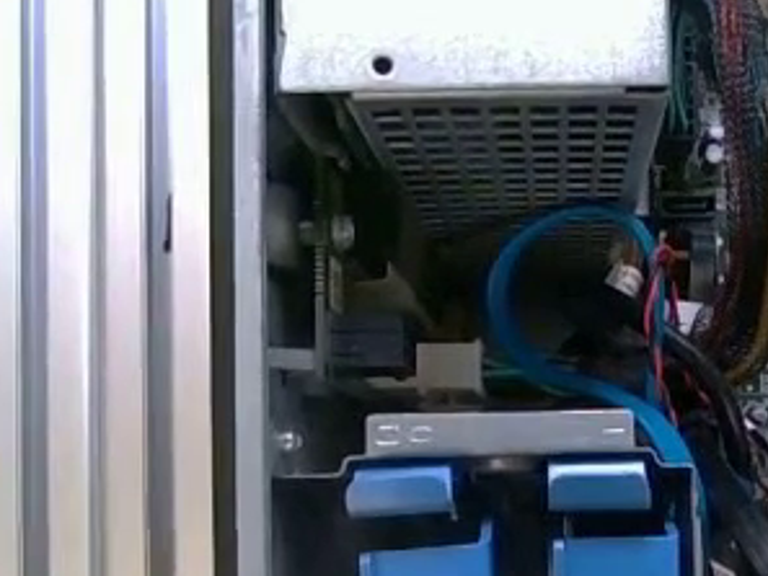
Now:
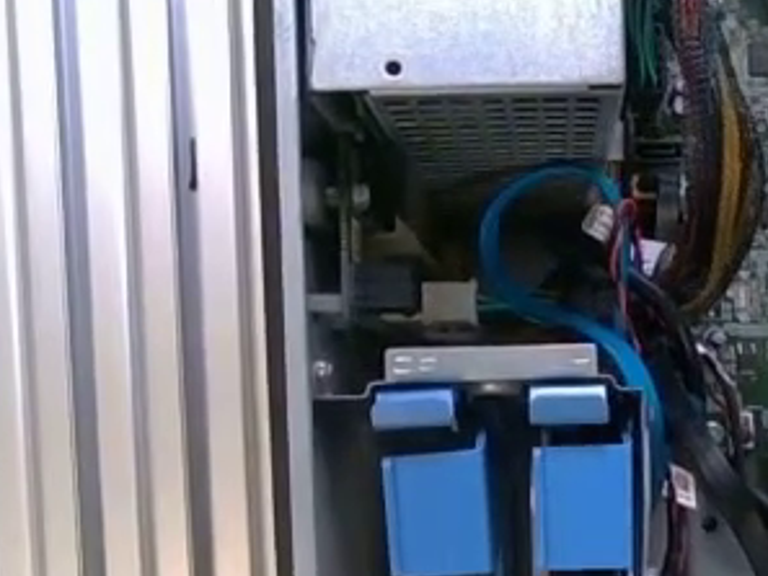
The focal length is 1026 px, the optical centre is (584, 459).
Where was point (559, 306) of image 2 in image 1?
[580, 373]
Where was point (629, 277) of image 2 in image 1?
[665, 337]
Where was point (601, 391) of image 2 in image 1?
[639, 468]
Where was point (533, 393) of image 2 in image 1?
[553, 472]
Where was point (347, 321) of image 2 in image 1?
[322, 384]
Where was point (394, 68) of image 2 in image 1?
[383, 65]
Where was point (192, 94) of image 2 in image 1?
[170, 145]
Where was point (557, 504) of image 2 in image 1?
out of view
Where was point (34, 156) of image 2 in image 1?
out of view
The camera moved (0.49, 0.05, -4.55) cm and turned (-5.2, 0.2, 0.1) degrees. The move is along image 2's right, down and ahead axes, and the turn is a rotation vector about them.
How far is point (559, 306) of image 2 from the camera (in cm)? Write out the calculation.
Match in image 1: (580, 373)
Lens distortion: small
Corrected for the turn = (580, 373) rotated by (5.2, -0.2, -0.1) degrees = (576, 278)
Disparity in y = 278 − 306 = -28 px
Pixels from centre = 278 − 459 = -181 px
Depth = (focal length × move down − pixels from centre × move ahead) ÷ disparity = (1026 × 0.05 − (-181) × (-4.55)) ÷ (-28) = (51.3 − 823.55) ÷ (-28) = -772.25 ÷ (-28) = 27.6 cm
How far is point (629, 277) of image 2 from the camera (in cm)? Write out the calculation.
Match in image 1: (665, 337)
Lens distortion: small
Corrected for the turn = (665, 337) rotated by (5.2, -0.2, -0.1) degrees = (662, 241)
Disparity in y = 241 − 277 = -36 px
Pixels from centre = 241 − 459 = -218 px
Depth = (focal length × move down − pixels from centre × move ahead) ÷ disparity = (1026 × 0.05 − (-218) × (-4.55)) ÷ (-36) = (51.3 − 991.9) ÷ (-36) = -940.6 ÷ (-36) = 26.1 cm
